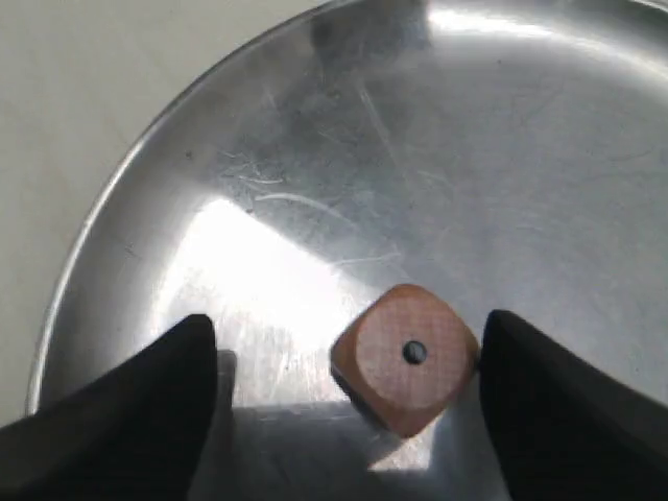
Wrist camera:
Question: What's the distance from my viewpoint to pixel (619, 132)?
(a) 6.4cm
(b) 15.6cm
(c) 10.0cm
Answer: b

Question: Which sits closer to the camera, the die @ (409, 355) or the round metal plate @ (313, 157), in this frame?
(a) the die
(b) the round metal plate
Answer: a

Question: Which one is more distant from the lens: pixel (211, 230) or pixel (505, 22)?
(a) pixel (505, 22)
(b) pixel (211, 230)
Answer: a

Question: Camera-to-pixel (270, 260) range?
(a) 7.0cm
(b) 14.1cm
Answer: b

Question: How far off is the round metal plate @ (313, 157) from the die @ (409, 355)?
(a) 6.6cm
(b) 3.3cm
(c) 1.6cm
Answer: a

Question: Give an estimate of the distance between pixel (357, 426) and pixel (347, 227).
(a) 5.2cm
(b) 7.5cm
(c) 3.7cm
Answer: a

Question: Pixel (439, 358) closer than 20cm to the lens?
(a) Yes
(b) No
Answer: a

